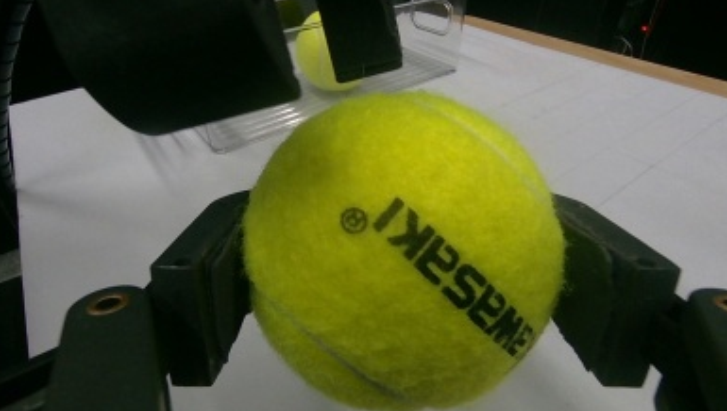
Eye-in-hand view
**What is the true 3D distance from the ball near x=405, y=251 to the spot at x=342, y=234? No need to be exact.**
1 cm

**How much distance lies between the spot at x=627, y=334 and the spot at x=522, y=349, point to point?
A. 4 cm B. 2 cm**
B. 2 cm

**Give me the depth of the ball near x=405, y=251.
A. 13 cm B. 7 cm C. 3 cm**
B. 7 cm

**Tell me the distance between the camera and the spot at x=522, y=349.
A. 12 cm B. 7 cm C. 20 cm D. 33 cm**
B. 7 cm

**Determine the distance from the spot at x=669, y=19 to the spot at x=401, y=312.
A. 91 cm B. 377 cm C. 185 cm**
C. 185 cm

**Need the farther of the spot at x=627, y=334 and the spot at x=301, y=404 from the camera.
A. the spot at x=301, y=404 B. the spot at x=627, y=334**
A. the spot at x=301, y=404

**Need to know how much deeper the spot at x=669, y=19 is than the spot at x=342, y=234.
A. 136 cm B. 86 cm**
A. 136 cm

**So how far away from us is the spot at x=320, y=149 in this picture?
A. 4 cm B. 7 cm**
B. 7 cm

